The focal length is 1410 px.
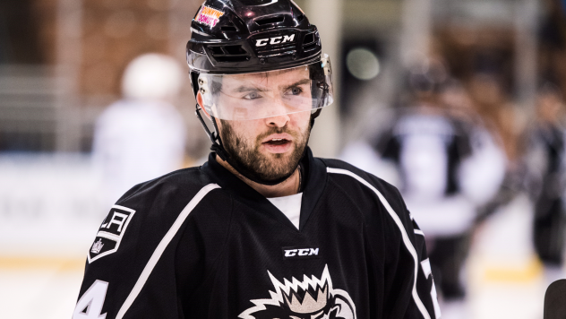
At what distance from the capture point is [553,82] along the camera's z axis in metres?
15.4

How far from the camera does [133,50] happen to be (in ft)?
52.7

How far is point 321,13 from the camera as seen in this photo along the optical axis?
1399 cm

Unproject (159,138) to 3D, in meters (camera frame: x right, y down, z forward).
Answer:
(-0.87, -0.15, 9.91)

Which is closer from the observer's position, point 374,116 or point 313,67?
point 313,67

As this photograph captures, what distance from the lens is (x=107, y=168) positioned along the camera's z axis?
996cm

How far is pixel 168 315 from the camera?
2641 mm

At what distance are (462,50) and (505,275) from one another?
496 centimetres

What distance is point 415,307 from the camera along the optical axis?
123 inches

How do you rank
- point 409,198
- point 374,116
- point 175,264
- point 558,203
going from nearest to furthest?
point 175,264 < point 409,198 < point 558,203 < point 374,116

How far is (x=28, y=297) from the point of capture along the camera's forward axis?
1061 cm

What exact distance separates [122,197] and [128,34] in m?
13.5

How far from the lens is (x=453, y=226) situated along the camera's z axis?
28.4 feet

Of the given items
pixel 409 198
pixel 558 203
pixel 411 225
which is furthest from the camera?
pixel 558 203

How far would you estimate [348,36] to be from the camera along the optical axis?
52.8 feet

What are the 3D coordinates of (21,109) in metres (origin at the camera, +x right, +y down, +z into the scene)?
(-2.46, -0.47, 13.20)

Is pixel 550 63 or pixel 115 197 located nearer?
pixel 115 197

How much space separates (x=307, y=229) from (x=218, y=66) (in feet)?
1.26

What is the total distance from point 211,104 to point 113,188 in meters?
6.94

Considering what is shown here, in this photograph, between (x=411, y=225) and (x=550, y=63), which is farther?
(x=550, y=63)

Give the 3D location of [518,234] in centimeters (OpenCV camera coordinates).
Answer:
(219, 70, 1312)

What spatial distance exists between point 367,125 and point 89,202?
2960 mm

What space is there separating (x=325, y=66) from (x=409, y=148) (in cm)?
540
